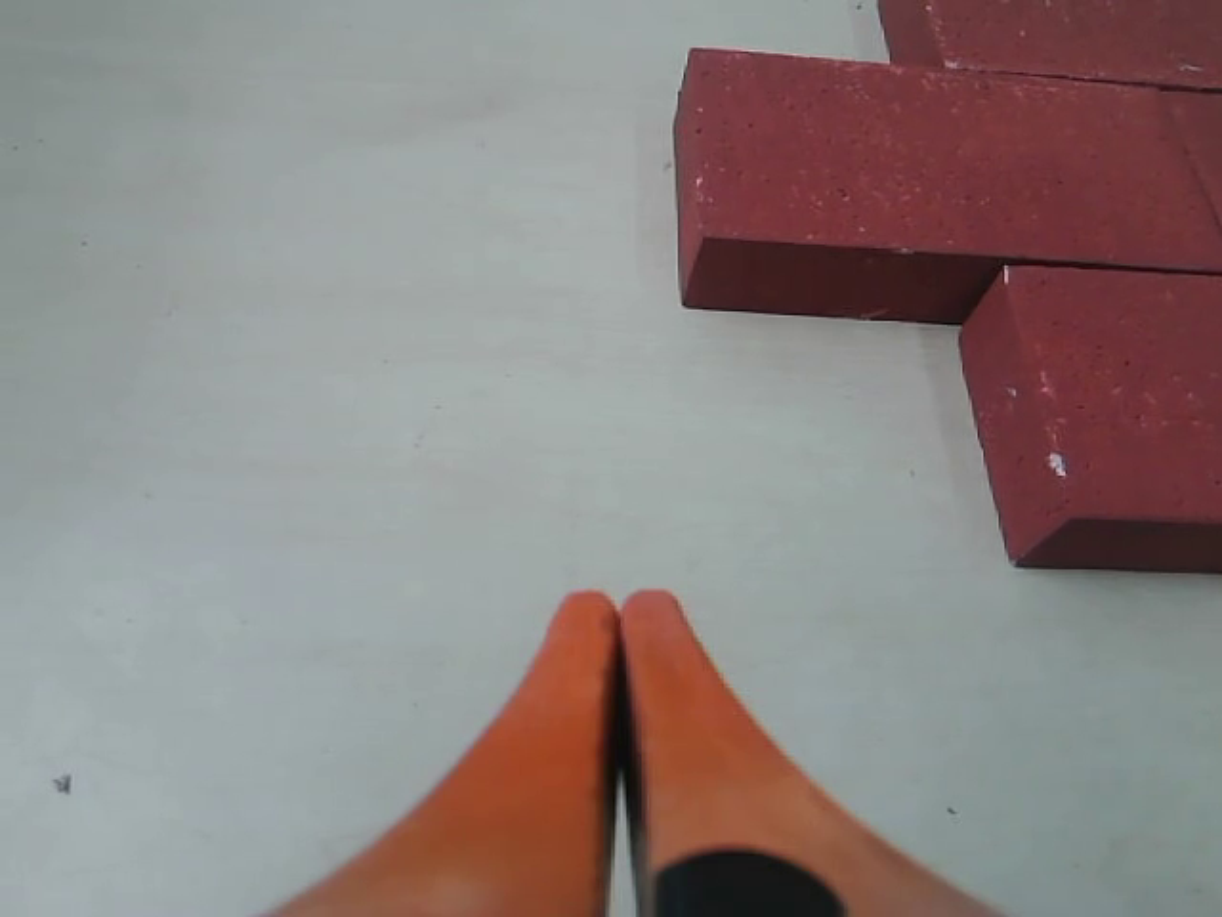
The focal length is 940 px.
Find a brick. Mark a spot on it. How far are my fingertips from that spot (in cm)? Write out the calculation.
Where the fingertips would meet: at (621, 666), depth ≈ 12.0 cm
Brick: at (1093, 367), depth ≈ 37.8 cm
Ahead = object depth - fingertip depth = 37.8 - 12.0 = 25.8 cm
Right of the fingertips ≈ 19.1 cm
Down from the fingertips ≈ -5.1 cm
Straight-line distance = √(ahead² + right² + down²) = √(25.8² + 19.1² + (-5.1)²) = 32.5 cm
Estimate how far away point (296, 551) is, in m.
0.354
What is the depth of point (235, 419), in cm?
38.0
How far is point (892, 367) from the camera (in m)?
0.428
